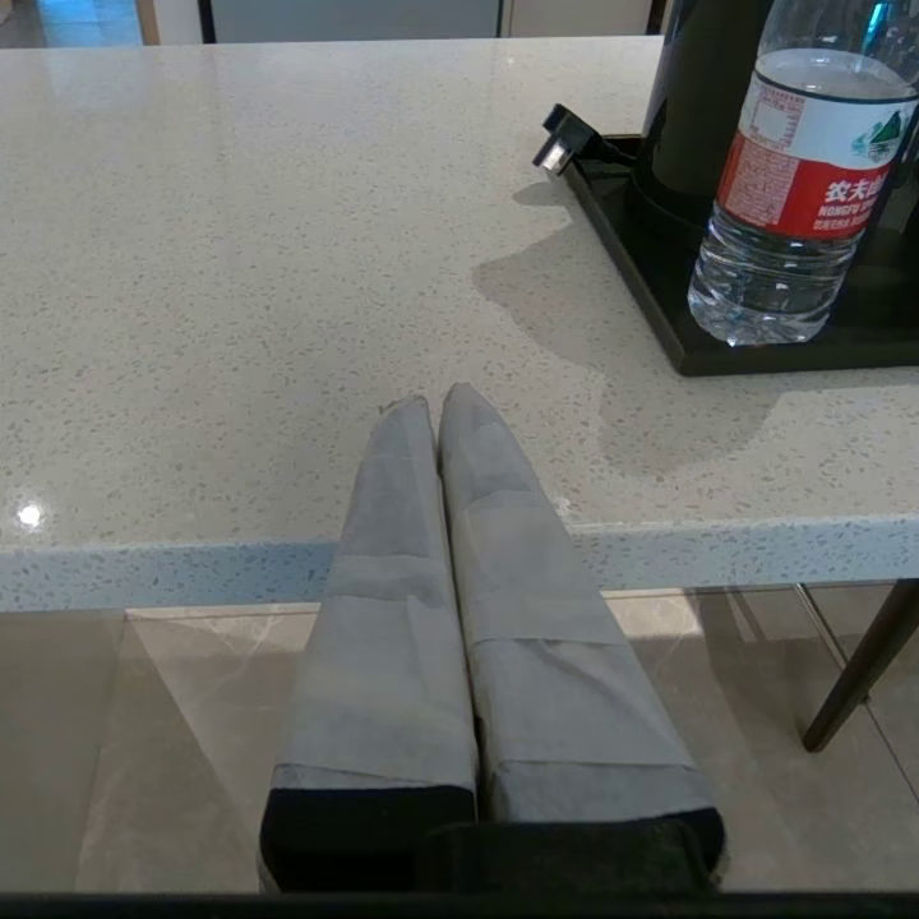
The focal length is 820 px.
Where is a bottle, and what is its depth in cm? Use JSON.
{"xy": [848, 55], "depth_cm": 29.7}
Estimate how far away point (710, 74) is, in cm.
40.6
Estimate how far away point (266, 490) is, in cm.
33.1
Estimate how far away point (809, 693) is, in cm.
122.0
